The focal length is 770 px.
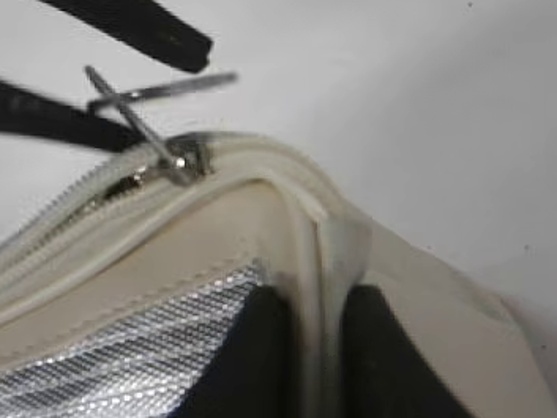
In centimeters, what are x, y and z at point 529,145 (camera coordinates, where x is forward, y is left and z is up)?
(24.4, -8.0, 2.0)

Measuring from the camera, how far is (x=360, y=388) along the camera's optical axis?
0.090m

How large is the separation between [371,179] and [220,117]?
0.073m

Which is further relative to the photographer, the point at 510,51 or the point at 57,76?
the point at 57,76

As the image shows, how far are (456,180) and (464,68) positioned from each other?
4.2 centimetres

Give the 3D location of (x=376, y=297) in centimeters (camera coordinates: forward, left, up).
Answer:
(11.2, -1.4, -1.3)

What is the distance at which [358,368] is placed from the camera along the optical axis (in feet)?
0.307

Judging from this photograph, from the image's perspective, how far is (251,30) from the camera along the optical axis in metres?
0.315

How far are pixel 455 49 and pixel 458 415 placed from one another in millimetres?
206

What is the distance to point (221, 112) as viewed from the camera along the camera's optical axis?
1.006 ft

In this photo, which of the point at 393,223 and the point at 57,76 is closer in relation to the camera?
the point at 393,223

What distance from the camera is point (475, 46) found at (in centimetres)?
26.5

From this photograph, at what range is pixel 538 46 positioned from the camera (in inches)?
10.00

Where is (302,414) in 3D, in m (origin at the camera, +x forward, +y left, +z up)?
(0.101, -0.003, -0.027)

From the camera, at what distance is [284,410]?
9.9 cm

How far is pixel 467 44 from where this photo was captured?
26.7 cm

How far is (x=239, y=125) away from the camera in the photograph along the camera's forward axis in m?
0.301

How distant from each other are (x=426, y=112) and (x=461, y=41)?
0.029 meters

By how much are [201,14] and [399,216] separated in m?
0.135
